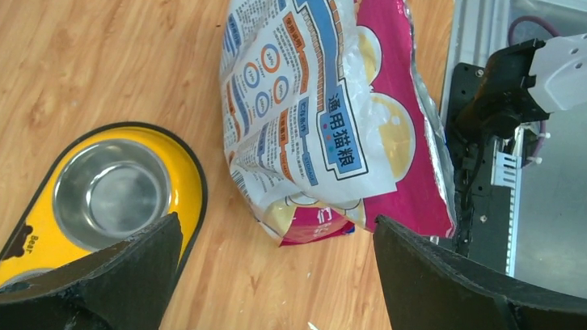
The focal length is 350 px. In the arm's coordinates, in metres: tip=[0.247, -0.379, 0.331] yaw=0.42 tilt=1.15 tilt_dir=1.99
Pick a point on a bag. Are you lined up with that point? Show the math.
Bag: at (327, 104)
Going straight down, the gripper lands at: (272, 255)
Gap right in the image ~ 0.035 m
Gap up in the image ~ 0.093 m
Image right, in the arm's axes = (cos(yaw), sin(yaw)) = (cos(0.42), sin(0.42)) = (0.913, 0.408)
Image up, in the arm's axes = (-sin(yaw), cos(yaw)) = (-0.408, 0.913)
Move = gap right * image right + gap up * image up = 0.035 * (0.913, 0.408) + 0.093 * (-0.408, 0.913) = (-0.006, 0.099) m
Target = tip + move = (0.247, -0.379) + (-0.006, 0.099) = (0.241, -0.280) m
Length of the move = sqrt((-0.006)**2 + 0.099**2) = 0.099 m
Lined up (within 0.02 m)? 0.099 >= 0.02, so no
